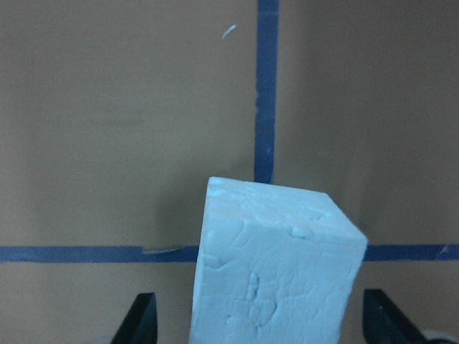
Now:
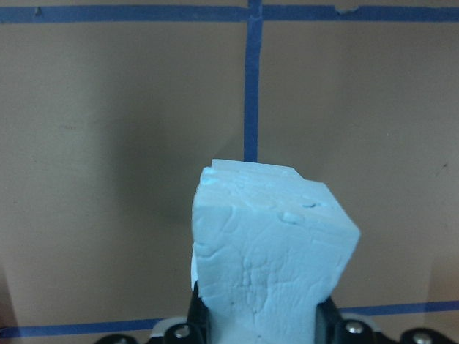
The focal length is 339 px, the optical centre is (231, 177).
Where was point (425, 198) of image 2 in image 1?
out of view
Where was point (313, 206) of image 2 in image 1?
moved
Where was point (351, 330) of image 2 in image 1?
on the gripper
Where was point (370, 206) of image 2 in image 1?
out of view
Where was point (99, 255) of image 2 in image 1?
out of view
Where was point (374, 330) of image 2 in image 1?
on the gripper
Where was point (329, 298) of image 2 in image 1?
on the gripper
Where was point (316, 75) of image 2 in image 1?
out of view
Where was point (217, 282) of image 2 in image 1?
moved
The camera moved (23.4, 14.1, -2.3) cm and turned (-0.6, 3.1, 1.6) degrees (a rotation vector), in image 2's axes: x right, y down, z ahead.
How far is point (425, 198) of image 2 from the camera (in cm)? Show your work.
Match in image 1: out of view, so can't triangulate
Depth ≈ 27.3 cm
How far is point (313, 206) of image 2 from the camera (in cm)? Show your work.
Match in image 1: it moved, so can't triangulate
Depth ≈ 14.7 cm
